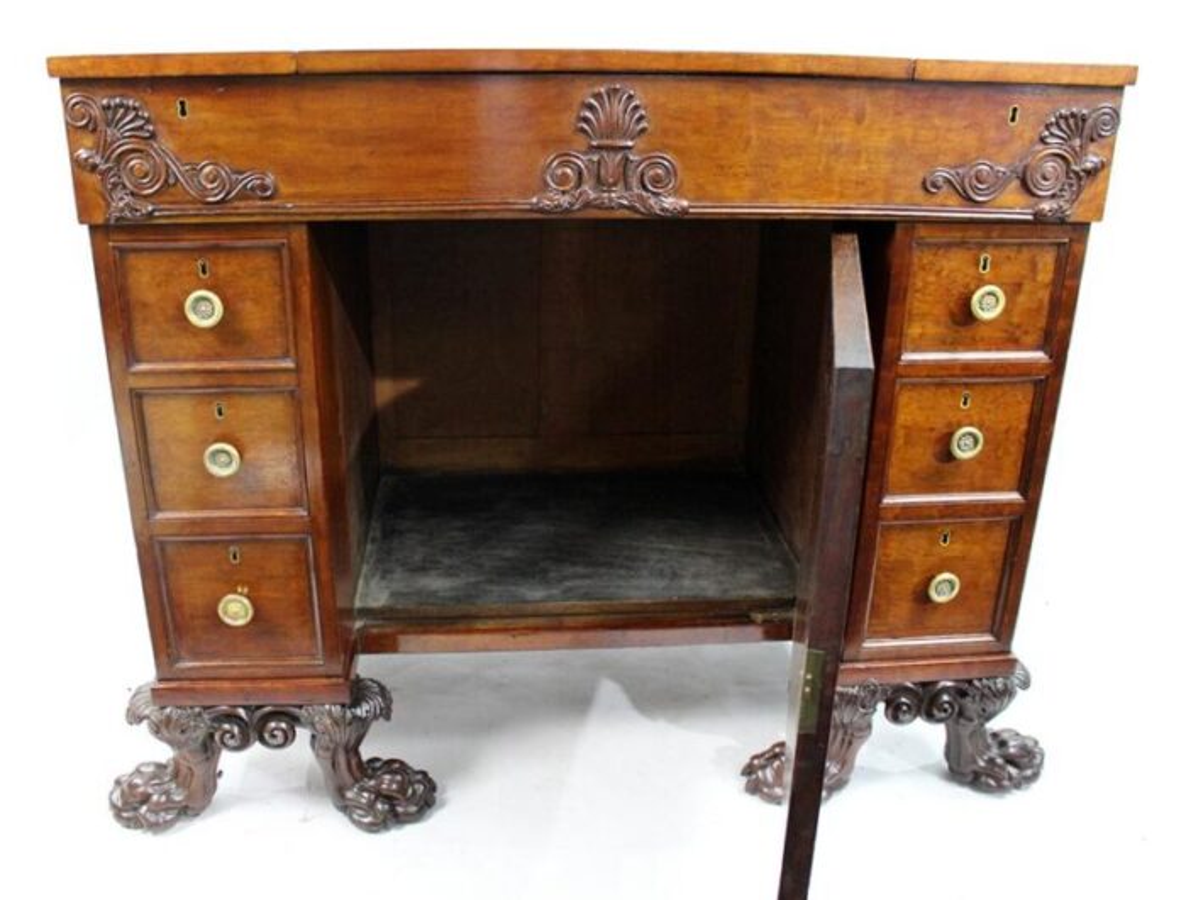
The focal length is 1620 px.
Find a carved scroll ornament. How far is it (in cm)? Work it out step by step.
Pixel: (148, 161)
Opposite edges: (66, 122), (266, 199)
Size in pixels = √((266 - 66)² + (199 - 122)²) = 214 px
True size ≈ 23.8 cm
Depth = focal length × true size / size in pixels = 1620 × 23.8 / 214 = 180.2 cm
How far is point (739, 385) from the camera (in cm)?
253.7
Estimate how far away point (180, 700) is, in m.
2.042
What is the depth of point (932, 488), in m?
2.019
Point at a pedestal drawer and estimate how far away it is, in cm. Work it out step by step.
Pixel: (205, 304)
Opposite edges: (119, 294), (288, 312)
Size in pixels = √((288 - 119)² + (312 - 294)²) = 170 px
True size ≈ 19.7 cm
Depth = focal length × true size / size in pixels = 1620 × 19.7 / 170 = 187.7 cm
